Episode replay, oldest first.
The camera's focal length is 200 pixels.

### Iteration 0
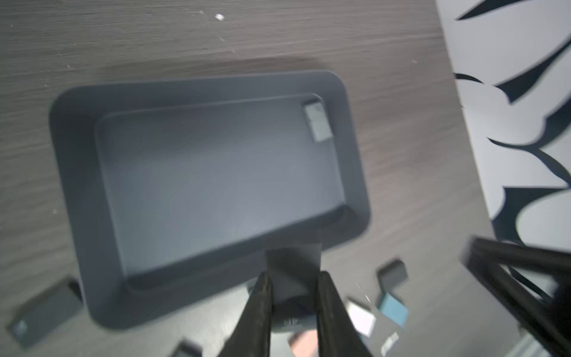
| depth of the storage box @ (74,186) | 162 mm |

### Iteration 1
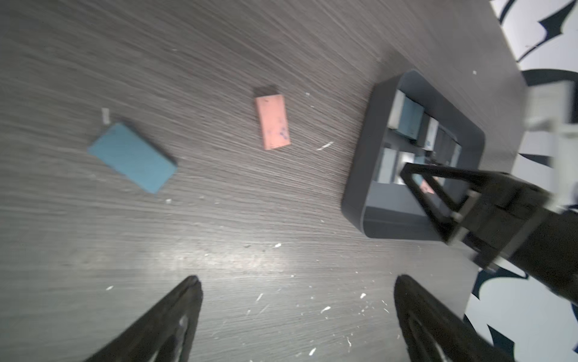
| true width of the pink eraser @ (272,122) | 25 mm |
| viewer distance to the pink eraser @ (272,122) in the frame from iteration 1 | 185 mm |
